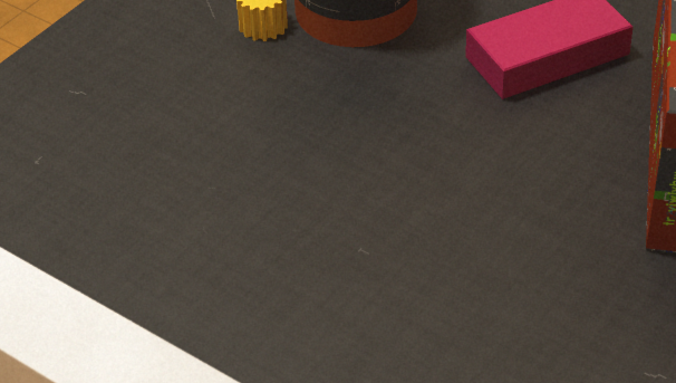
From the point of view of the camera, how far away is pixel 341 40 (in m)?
0.684

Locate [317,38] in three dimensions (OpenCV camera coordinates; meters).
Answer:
(-0.009, -0.070, 0.690)

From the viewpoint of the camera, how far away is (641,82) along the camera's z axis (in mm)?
661

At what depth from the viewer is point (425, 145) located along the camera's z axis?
63.7 centimetres

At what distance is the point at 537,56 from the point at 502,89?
2.1cm

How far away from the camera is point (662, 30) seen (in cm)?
61.5

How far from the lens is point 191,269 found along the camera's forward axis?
0.591 metres

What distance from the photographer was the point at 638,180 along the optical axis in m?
0.617

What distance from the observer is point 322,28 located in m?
0.683

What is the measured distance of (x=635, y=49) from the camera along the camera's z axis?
0.677 metres

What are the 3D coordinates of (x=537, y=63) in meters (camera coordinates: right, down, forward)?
(0.086, -0.055, 0.650)

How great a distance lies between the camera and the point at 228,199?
2.027 ft

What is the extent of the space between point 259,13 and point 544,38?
128 millimetres

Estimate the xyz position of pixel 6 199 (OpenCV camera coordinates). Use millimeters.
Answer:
(-136, 3, 622)
